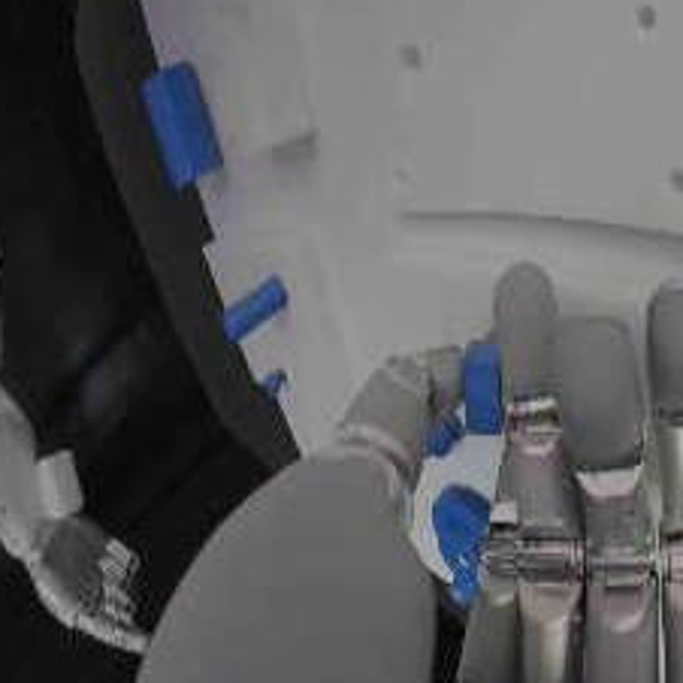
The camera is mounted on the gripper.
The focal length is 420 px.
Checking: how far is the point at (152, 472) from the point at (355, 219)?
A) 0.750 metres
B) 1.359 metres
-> B
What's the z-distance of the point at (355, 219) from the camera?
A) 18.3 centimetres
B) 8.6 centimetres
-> A
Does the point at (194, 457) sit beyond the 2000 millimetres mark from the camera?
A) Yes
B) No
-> B
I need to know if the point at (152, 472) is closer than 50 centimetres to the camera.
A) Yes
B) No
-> B
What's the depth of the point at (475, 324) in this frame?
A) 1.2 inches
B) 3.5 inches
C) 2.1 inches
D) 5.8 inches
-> D
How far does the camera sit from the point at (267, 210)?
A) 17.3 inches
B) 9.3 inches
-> B
